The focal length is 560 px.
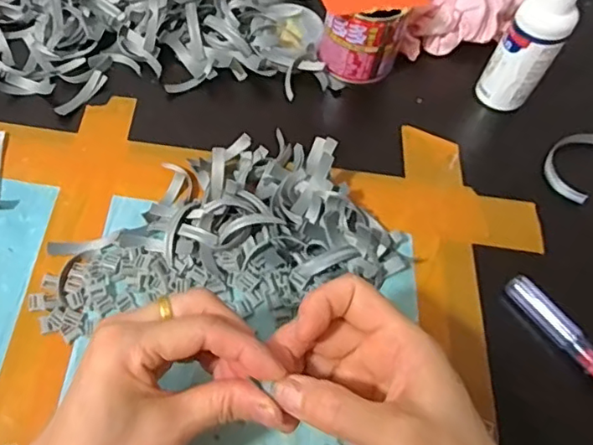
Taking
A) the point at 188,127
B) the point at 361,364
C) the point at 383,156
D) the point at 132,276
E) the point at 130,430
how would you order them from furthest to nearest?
the point at 383,156 > the point at 188,127 > the point at 132,276 > the point at 361,364 > the point at 130,430

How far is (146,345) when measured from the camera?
25.0 centimetres

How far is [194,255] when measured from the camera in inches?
15.22

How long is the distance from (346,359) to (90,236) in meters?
0.206

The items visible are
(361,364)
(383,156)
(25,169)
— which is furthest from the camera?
(383,156)

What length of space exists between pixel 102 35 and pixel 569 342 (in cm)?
43.0

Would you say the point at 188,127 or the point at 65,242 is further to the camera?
the point at 188,127

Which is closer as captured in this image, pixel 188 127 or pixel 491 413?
pixel 491 413

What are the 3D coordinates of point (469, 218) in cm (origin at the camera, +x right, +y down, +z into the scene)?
(12.1, -0.5, 44.5)

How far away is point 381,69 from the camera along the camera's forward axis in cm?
49.6

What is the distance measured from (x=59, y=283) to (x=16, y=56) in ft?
0.798

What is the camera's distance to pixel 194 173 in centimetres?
42.7

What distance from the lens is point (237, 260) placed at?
392 mm

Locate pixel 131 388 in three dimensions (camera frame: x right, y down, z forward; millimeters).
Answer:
(-75, 75, 249)

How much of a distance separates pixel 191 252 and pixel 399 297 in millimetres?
144

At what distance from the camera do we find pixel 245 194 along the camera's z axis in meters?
0.403

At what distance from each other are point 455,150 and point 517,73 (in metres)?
0.073

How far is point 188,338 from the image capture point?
0.847ft

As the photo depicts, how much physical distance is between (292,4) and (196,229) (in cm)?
25.2

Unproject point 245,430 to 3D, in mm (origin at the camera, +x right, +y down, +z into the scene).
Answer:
(-33, 123, 345)

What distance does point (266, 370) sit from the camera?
0.883ft

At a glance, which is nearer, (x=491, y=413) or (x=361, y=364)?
(x=361, y=364)

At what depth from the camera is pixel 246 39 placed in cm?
49.7
